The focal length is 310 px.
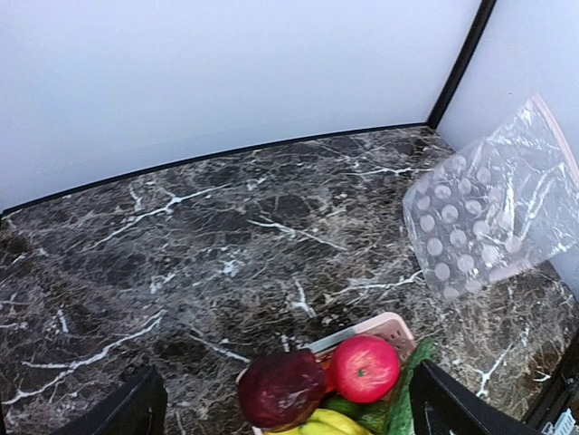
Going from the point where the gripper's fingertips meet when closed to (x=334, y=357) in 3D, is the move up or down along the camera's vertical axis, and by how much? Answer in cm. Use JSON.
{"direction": "down", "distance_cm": 8.8}

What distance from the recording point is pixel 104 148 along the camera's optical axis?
19.32 inches

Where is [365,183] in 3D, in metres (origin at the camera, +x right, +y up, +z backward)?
(0.173, 0.072, -0.621)

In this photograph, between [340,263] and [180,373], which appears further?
[340,263]

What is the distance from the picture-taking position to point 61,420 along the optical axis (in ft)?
0.870

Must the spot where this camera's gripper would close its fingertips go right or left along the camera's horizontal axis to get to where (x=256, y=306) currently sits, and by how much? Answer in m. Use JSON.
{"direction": "left", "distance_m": 0.038}

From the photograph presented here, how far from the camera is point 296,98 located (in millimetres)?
613

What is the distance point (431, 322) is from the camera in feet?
1.440

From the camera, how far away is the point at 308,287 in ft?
1.480

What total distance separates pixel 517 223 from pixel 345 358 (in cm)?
32.1

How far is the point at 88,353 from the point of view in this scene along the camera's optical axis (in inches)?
12.99

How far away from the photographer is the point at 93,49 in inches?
14.15

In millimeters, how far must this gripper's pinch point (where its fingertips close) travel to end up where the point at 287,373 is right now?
166

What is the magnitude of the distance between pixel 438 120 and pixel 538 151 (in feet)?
1.907

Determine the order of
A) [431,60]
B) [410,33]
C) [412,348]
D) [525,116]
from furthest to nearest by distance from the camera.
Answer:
1. [431,60]
2. [410,33]
3. [525,116]
4. [412,348]

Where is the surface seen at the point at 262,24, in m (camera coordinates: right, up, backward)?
(-0.033, 0.330, -0.460)

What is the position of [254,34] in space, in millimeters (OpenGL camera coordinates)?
(-47, 314, -468)

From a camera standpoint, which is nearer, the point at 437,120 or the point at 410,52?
the point at 410,52

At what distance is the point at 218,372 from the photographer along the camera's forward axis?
0.353m

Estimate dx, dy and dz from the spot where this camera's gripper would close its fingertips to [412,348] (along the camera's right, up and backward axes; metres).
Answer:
(0.154, -0.101, -0.235)

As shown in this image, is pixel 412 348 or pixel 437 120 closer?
pixel 412 348

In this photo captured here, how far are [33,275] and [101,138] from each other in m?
0.263

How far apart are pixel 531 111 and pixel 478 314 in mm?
352

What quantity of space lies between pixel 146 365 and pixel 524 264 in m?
0.532

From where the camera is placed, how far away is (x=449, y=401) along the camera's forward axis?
0.214 ft

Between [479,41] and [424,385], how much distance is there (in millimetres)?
946

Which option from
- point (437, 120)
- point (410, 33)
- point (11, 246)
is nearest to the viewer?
point (11, 246)
